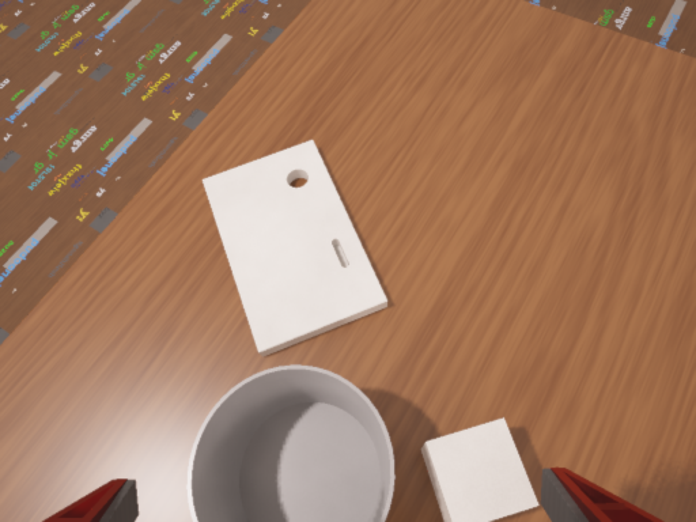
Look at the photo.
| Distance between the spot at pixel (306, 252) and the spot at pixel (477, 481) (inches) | 6.3 |
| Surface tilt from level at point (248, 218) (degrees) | 0 |
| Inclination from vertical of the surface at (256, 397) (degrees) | 5 |
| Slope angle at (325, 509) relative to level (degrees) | 0 |
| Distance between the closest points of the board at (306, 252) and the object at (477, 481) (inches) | 3.2 |
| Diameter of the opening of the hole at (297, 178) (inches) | 0.6 |
